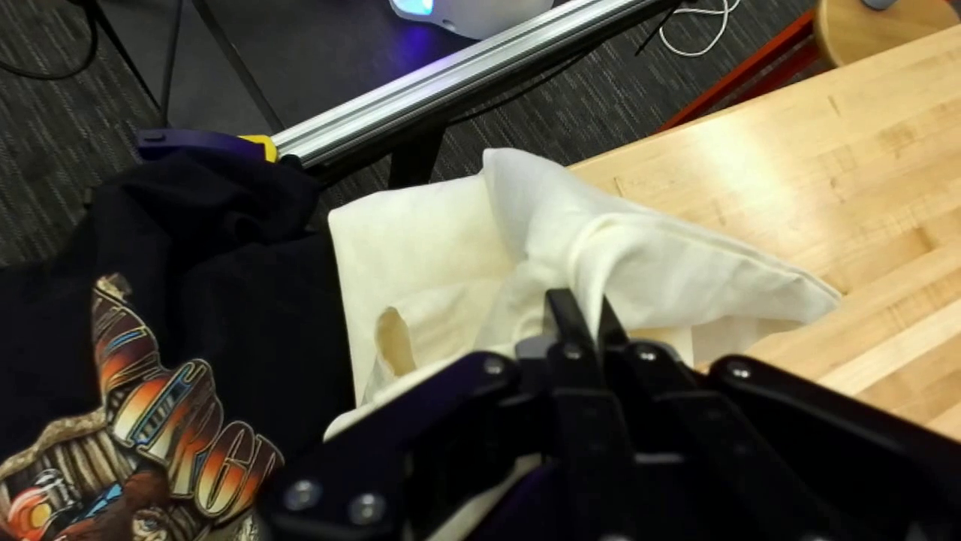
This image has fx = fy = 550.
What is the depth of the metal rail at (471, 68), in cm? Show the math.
Physical size ≈ 3.2 cm
Endpoints: (463, 50), (479, 87)
Size in pixels = √((479 − 463)² + (87 − 50)²) = 40 px
Depth = focal length × physical size / size in pixels = 550 × 3.2 / 40 = 44.0 cm
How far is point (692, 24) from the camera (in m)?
1.622
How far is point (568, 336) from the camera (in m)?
0.137
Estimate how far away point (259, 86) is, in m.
0.439
